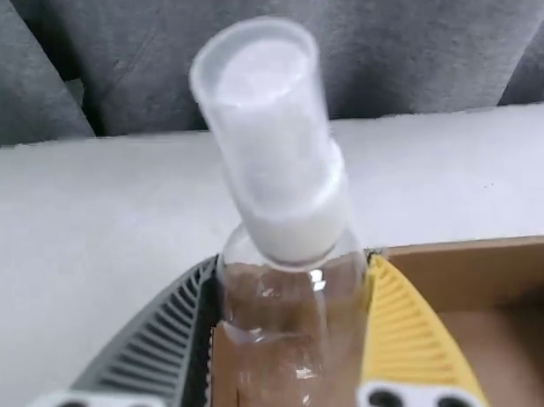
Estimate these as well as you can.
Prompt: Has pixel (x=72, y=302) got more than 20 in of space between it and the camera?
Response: no

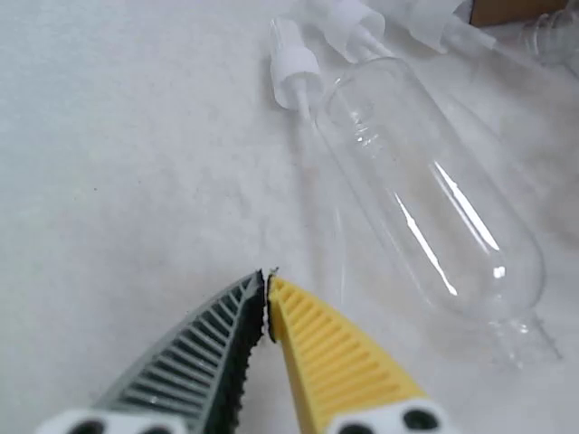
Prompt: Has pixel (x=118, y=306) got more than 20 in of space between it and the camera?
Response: no

